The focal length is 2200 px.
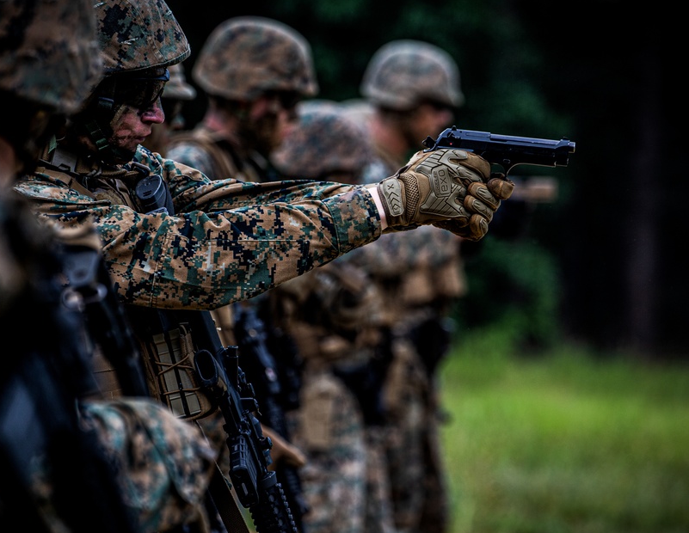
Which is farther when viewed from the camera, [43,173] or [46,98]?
[43,173]

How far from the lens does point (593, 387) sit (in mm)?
22604

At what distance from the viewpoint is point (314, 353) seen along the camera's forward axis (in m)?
10.9

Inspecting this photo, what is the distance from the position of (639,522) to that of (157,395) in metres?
8.67

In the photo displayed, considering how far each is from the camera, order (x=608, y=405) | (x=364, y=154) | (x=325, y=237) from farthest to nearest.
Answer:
(x=608, y=405), (x=364, y=154), (x=325, y=237)

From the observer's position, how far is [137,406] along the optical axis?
368cm

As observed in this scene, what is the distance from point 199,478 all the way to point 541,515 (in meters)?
10.7

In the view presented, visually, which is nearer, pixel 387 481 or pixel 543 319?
pixel 387 481

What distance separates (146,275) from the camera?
16.2 feet

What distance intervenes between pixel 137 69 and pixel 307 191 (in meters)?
0.53

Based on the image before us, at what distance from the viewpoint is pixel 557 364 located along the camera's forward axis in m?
24.9

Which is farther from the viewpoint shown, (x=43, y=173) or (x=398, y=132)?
(x=398, y=132)

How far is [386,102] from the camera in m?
13.7

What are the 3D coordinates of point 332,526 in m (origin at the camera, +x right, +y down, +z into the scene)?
(-0.06, 1.19, 10.10)

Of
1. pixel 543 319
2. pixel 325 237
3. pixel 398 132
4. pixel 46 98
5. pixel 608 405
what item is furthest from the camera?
pixel 543 319

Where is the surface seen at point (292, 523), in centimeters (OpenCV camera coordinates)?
(-14, 67, 575)

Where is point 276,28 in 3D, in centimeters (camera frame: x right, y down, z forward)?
(-31, -110, 1015)

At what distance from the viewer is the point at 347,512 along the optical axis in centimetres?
1019

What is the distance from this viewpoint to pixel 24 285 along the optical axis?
2914mm

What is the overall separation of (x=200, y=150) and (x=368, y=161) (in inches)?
104

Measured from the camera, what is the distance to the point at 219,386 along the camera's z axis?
5.62 metres

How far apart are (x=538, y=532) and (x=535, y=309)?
51.8 feet

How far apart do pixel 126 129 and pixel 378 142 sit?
819 centimetres
